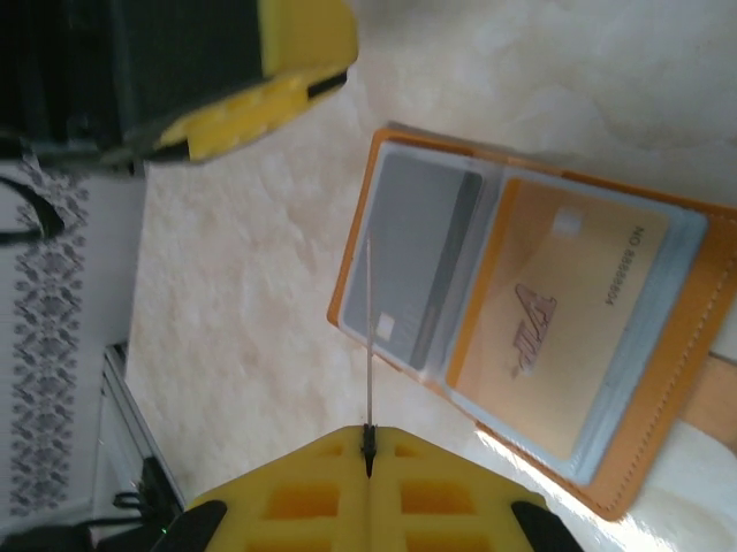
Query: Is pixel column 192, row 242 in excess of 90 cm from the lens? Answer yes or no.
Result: No
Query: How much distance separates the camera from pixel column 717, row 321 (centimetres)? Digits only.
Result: 12.3
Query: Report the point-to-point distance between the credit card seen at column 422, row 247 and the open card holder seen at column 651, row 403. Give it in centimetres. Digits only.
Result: 9.9
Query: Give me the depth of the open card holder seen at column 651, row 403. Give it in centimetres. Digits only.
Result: 13.6
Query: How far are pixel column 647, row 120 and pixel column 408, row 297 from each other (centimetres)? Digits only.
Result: 10.7
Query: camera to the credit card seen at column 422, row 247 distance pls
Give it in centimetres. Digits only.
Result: 19.2
